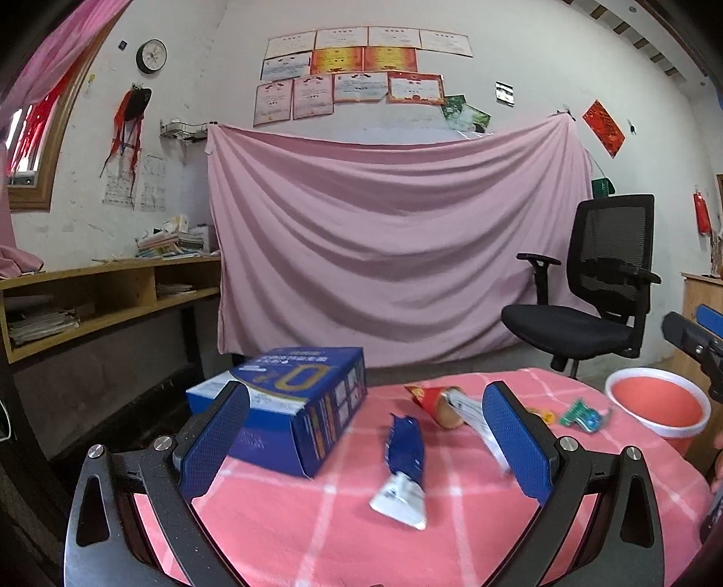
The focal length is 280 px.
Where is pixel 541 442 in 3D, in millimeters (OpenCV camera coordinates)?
(52, 40, 62)

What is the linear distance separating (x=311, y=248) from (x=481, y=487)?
3.373ft

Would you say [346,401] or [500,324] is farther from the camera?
[500,324]

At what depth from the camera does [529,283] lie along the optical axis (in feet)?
3.468

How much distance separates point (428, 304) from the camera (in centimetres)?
111.3

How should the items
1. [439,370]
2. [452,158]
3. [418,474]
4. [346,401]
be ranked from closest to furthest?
[418,474]
[346,401]
[452,158]
[439,370]

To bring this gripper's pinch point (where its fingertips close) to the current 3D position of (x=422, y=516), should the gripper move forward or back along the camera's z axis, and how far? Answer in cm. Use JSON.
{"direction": "forward", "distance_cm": 2.5}

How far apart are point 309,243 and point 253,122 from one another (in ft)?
2.385

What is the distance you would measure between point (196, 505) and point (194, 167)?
4.912ft

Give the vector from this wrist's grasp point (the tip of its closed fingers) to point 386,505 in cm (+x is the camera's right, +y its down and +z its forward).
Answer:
(1.7, 10.8, 3.0)

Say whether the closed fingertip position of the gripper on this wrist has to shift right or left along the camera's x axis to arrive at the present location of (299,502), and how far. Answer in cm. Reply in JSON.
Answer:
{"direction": "left", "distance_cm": 5.1}

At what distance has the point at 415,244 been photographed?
1077mm

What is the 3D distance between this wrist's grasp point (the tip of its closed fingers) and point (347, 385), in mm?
183

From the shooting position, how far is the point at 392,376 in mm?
1259

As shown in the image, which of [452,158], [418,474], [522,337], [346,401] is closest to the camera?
[418,474]

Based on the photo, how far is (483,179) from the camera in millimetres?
1035

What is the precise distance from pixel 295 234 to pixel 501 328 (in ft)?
3.165

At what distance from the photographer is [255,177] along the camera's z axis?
1.037 metres

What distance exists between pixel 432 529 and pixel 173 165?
1583 millimetres

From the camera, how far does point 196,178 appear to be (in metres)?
1.122

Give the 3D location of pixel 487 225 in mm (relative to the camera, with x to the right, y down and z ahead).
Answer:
(527, -337, 1050)

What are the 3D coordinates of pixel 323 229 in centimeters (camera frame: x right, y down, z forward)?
(-15.5, -30.0, 106.6)

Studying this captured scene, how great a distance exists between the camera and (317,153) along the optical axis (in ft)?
3.388

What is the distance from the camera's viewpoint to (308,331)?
1.119 meters

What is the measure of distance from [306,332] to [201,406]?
2.912 feet

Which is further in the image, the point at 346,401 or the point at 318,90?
the point at 318,90

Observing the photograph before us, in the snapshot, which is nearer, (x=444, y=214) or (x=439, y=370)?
(x=444, y=214)
